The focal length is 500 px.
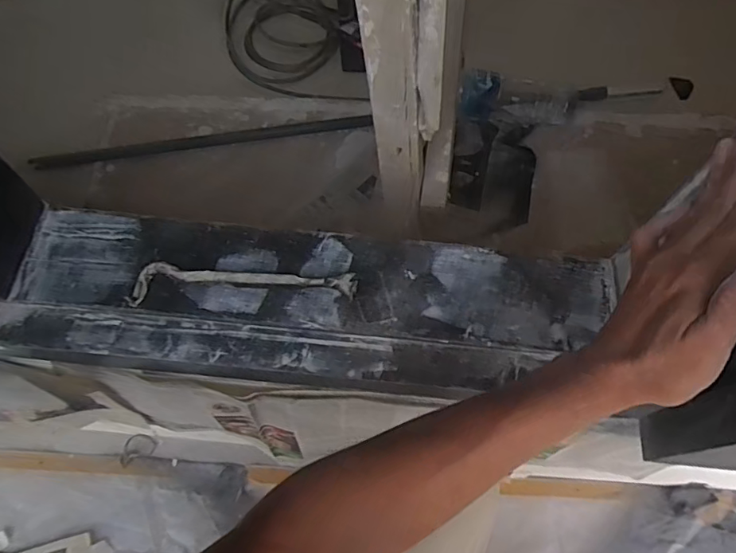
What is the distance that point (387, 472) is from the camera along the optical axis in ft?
1.01

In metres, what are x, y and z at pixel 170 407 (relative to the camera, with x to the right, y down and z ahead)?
(-0.211, 0.140, 0.549)

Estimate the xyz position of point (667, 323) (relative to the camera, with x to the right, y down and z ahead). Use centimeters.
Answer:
(16.6, 2.6, 27.4)

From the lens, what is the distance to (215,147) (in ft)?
3.24

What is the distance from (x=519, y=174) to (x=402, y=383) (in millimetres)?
709

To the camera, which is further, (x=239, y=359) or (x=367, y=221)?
(x=367, y=221)

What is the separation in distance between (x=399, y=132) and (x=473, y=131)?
19.45 inches

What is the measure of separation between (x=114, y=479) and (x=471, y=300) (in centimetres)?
65.7

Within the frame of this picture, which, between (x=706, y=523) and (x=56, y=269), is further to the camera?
(x=706, y=523)

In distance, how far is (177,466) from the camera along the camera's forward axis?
80.5 cm

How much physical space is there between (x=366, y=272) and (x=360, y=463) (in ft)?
0.59

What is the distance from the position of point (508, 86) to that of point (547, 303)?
713 mm

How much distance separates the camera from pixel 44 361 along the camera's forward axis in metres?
0.46

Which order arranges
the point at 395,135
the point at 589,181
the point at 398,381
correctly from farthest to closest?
the point at 589,181 > the point at 395,135 > the point at 398,381

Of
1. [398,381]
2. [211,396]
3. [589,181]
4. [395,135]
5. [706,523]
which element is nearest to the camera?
[398,381]

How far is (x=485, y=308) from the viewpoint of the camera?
0.44 metres

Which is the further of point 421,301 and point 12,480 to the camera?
point 12,480

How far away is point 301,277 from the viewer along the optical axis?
0.44m

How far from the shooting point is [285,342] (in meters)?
0.43

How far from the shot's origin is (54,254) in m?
0.45

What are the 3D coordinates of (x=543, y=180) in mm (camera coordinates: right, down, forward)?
(354, -193, 1002)

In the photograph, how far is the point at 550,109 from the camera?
104.0cm

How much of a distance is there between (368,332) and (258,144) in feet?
2.29
